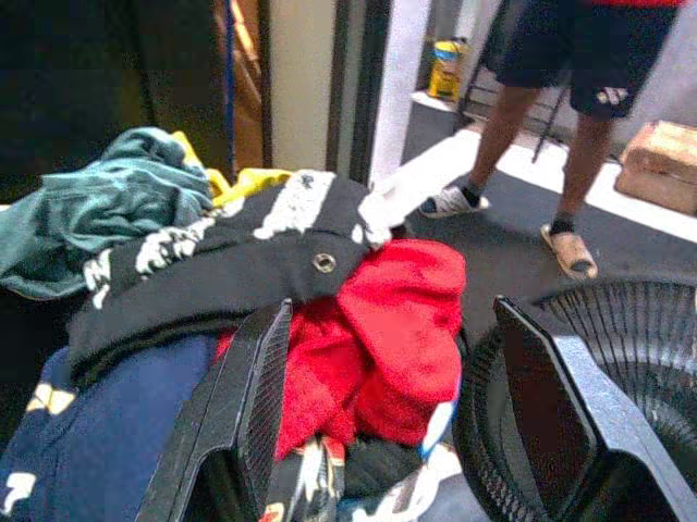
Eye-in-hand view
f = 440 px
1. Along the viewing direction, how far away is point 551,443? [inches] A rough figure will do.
3
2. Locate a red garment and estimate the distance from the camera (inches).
391,325, 11 inches
